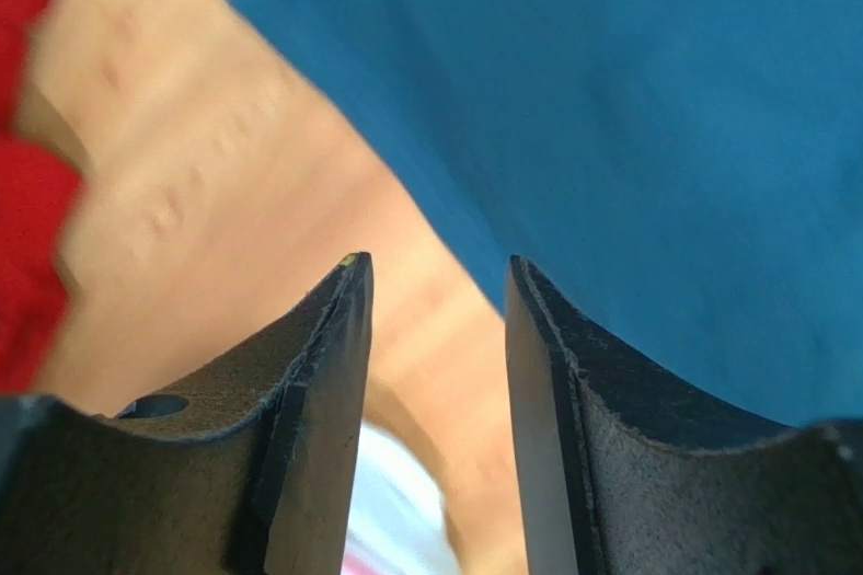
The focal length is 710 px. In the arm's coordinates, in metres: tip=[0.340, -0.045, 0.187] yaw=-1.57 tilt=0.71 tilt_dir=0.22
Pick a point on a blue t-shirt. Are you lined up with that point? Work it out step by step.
Blue t-shirt: pixel (708, 27)
Going straight down, the gripper lands at: (515, 161)
Offset right in the picture ~ 0.080 m
Offset up in the picture ~ 0.060 m
Picture right, in the arm's axes = (cos(yaw), sin(yaw)) = (cos(-1.57), sin(-1.57)) = (0.001, -1.000)
Picture up, in the arm's axes = (-sin(yaw), cos(yaw)) = (1.000, 0.001)
Move = offset right * picture right + offset up * picture up = 0.080 * (0.001, -1.000) + 0.060 * (1.000, 0.001) = (0.060, -0.080) m
Goal = tip + move = (0.340, -0.045) + (0.060, -0.080) = (0.400, -0.125) m
Length of the move = sqrt(0.060**2 + (-0.080)**2) = 0.100 m
Lined up (within 0.02 m)? 0.100 >= 0.02, so no
